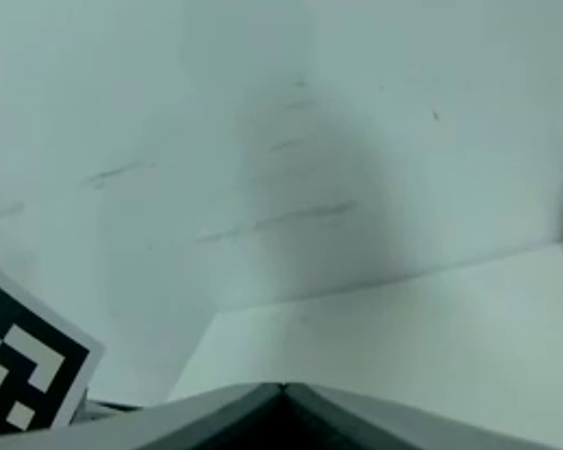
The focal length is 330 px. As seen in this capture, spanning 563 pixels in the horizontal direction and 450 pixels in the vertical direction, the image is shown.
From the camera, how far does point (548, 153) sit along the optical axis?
46.9 cm

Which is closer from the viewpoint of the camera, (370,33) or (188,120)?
(370,33)

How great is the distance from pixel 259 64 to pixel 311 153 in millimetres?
169

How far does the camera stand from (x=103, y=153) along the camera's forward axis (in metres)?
0.554

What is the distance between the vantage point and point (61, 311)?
2.103 ft

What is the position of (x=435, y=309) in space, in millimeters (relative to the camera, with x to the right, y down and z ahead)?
(215, 120, 427)

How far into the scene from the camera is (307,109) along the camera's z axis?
19.82 inches

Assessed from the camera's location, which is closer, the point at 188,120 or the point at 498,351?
the point at 498,351

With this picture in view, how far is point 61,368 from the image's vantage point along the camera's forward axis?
11.7 centimetres

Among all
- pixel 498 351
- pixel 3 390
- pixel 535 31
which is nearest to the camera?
pixel 3 390

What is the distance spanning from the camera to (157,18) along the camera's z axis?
1.614ft

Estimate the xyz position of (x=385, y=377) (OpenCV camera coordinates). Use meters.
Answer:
(0.113, 0.166, 0.332)

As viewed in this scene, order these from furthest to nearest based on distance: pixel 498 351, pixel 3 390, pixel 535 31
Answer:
1. pixel 535 31
2. pixel 498 351
3. pixel 3 390

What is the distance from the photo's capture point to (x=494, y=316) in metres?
0.369

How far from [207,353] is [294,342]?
0.132 meters

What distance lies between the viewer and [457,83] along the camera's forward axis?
1.532 feet

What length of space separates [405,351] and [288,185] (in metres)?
0.305

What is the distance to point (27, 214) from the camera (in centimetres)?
60.2

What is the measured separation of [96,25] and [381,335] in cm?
70.6

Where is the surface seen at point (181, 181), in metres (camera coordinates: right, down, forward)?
(-0.173, -0.075, 0.550)

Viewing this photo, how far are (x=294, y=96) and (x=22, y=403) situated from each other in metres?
0.501

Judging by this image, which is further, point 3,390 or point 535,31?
point 535,31

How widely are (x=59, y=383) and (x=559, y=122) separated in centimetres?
71.4
